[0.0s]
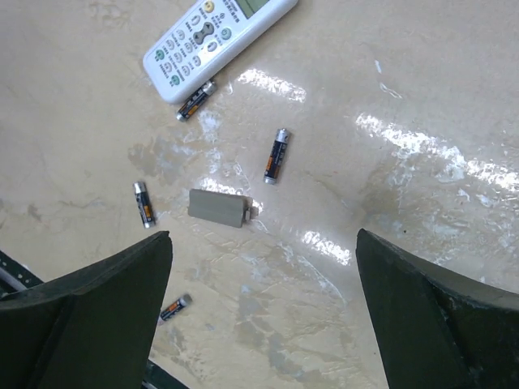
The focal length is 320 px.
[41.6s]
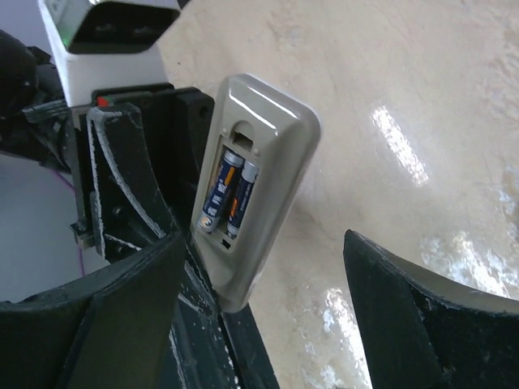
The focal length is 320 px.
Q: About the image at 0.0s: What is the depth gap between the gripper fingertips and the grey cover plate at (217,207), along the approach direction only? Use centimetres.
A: ~8.5 cm.
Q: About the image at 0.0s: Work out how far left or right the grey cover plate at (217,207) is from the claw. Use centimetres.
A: 3.9 cm to the left.
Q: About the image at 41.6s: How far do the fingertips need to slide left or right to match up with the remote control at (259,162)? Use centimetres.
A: 0.1 cm to the left.
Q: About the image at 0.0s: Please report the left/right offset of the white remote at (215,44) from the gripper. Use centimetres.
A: 3.6 cm to the left.
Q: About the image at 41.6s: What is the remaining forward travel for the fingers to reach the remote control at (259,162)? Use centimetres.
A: ~1.2 cm.
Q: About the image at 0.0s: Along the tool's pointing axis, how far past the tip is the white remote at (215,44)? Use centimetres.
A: ~15.5 cm.
